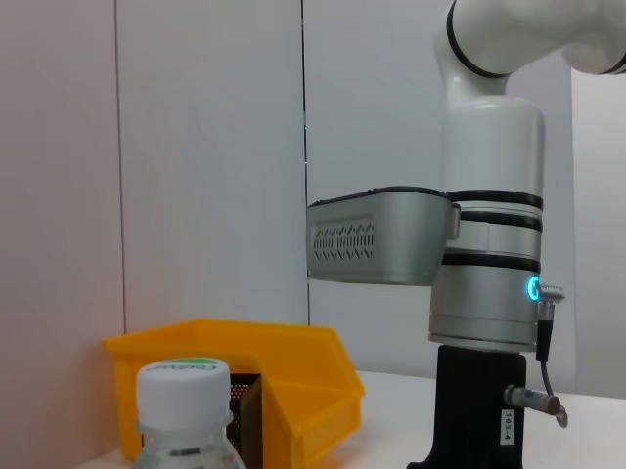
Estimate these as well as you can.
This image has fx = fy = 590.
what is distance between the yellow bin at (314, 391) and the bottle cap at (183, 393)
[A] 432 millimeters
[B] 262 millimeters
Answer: A
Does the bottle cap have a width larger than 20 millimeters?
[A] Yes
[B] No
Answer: A
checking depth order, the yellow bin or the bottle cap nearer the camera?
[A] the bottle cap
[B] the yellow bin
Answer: A
